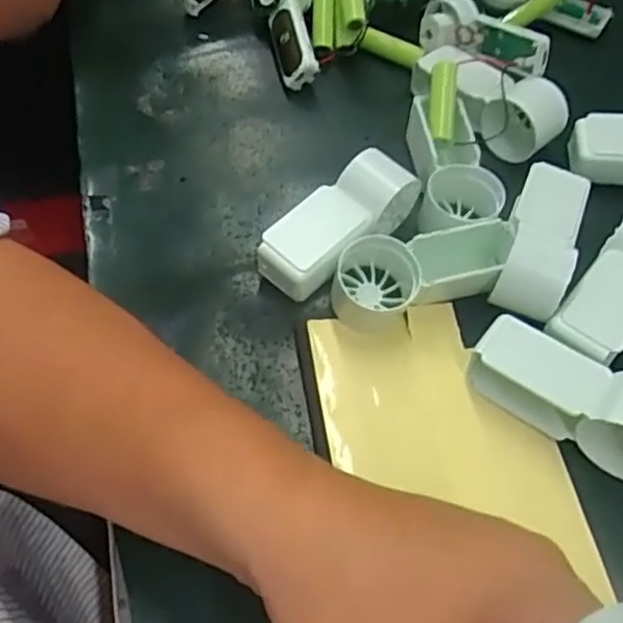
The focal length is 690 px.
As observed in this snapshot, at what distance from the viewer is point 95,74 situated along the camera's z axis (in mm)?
447

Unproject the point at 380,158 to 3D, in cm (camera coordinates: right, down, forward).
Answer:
(3.6, -8.0, 35.9)

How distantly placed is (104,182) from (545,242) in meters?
0.242

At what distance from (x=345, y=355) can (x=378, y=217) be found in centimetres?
7.3

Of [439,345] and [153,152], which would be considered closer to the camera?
[439,345]

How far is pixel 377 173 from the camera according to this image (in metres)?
0.355

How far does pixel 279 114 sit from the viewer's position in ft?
1.404

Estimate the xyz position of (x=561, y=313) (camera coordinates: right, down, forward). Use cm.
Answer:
(11.9, 0.1, 33.1)

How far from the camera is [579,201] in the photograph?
365 millimetres

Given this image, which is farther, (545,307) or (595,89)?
(595,89)

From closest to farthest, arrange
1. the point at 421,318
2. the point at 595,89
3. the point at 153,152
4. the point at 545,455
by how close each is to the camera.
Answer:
the point at 545,455 → the point at 421,318 → the point at 153,152 → the point at 595,89

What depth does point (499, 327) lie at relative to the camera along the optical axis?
12.98 inches

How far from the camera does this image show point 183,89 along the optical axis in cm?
44.1

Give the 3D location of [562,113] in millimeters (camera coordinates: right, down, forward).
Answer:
(147, -116, 405)

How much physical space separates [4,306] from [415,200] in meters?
0.217

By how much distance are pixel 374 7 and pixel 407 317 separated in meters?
0.236

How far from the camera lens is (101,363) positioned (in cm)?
26.2

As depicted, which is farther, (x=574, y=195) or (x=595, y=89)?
(x=595, y=89)

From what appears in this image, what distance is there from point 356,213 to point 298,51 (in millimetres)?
142

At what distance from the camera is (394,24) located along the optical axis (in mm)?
449

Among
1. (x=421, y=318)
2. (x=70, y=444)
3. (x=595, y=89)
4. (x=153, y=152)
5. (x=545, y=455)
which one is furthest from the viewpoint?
(x=595, y=89)

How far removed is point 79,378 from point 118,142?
20.1 cm

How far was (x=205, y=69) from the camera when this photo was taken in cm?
45.0
